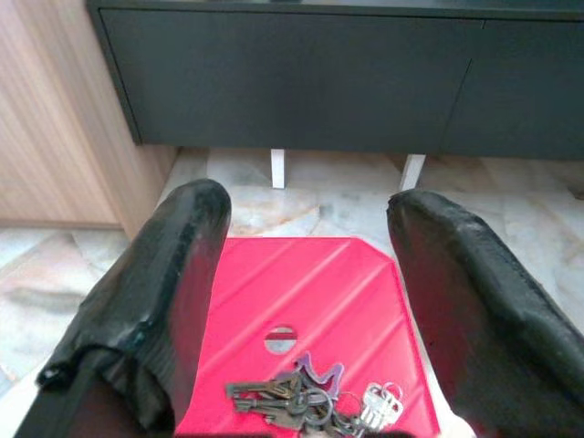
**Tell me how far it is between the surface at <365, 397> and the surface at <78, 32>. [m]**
0.843 meters

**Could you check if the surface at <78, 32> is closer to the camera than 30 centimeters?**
No

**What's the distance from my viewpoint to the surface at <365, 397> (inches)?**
12.8 inches

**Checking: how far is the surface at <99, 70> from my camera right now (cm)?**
82.9 centimeters

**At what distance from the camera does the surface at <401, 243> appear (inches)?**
3.7 inches

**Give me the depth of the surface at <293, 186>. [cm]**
125.6 centimeters

